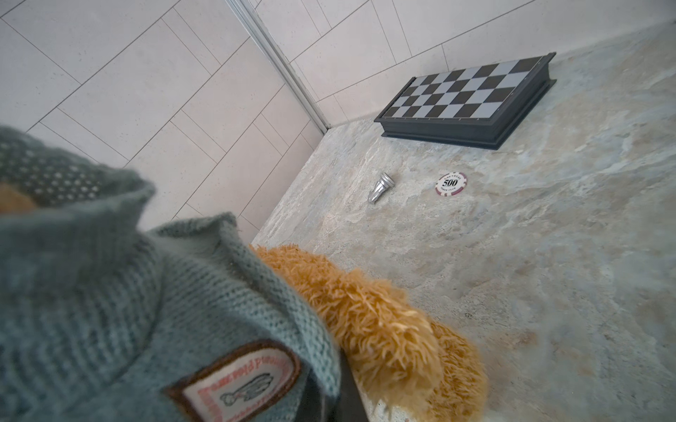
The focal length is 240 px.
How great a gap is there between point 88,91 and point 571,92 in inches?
31.64

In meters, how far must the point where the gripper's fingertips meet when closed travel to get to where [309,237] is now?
0.385

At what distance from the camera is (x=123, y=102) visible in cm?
50.3

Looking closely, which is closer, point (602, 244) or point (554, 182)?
point (602, 244)

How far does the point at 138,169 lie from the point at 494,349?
68.6cm

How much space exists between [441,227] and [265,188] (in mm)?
528

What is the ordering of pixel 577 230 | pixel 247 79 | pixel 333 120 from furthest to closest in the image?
pixel 333 120, pixel 247 79, pixel 577 230

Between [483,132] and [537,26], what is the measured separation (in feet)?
0.650

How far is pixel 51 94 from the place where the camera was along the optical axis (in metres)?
0.443

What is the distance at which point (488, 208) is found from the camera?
283 mm

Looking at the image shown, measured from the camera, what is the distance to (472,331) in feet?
0.739

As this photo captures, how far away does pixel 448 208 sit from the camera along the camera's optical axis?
317 millimetres

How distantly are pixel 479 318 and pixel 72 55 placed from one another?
77.5 centimetres

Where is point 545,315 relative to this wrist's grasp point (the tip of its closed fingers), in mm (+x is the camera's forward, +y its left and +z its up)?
(107, -187, -19)

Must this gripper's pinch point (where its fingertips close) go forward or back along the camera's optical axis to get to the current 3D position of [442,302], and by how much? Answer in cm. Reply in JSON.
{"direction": "forward", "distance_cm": 16.2}

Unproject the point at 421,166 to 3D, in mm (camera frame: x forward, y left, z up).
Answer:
(393, -159, 94)

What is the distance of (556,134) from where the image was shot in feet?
0.931

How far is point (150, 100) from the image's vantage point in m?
0.529

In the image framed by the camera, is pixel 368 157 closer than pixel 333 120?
Yes

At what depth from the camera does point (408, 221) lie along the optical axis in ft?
1.132

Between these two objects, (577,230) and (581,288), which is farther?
(577,230)

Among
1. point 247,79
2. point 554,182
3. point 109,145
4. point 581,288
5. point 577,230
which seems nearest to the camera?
point 581,288

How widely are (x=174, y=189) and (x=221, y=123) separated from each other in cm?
19.6

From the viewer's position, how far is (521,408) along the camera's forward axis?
179 millimetres

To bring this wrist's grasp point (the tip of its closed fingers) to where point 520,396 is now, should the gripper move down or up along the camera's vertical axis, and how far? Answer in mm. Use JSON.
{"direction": "down", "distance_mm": 71}

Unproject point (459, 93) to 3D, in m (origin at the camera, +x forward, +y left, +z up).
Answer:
(0.379, -0.214, 0.201)

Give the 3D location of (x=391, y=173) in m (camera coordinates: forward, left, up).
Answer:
(0.431, -0.119, 0.092)
